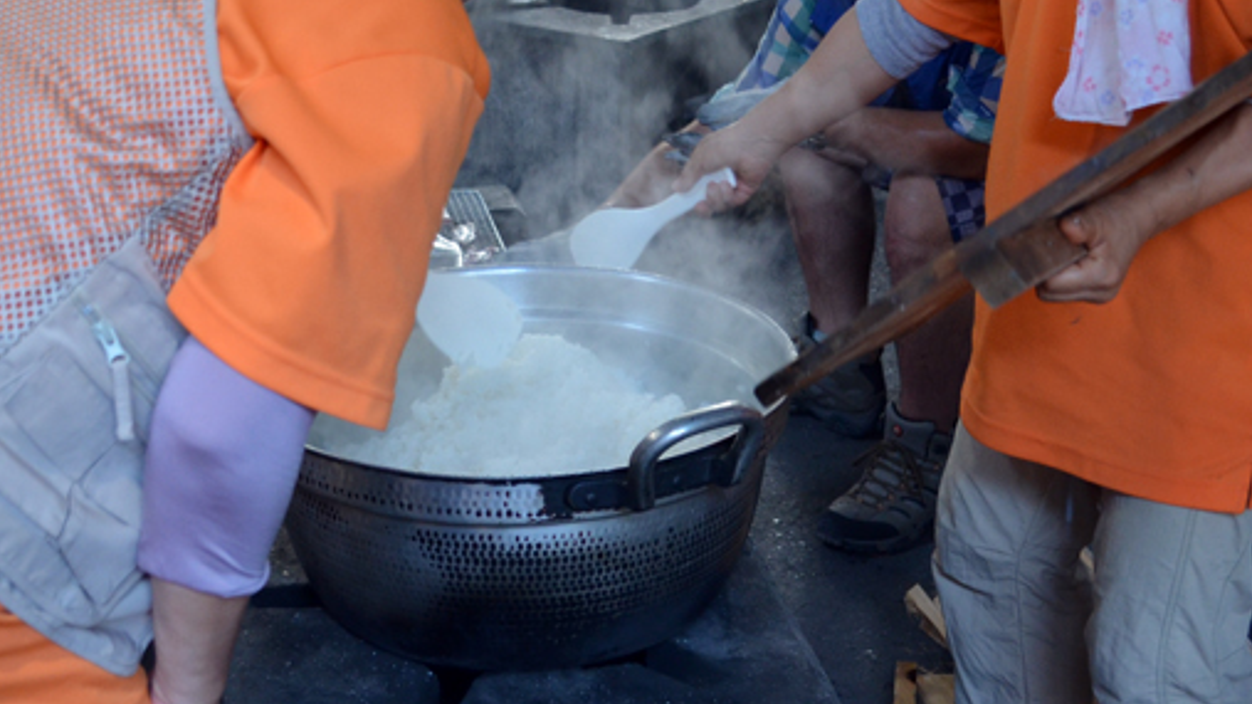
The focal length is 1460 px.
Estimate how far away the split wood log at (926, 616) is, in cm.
350.1
